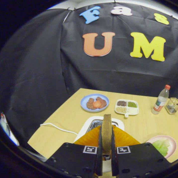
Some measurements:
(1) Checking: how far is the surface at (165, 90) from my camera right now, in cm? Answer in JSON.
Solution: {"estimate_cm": 28.9}
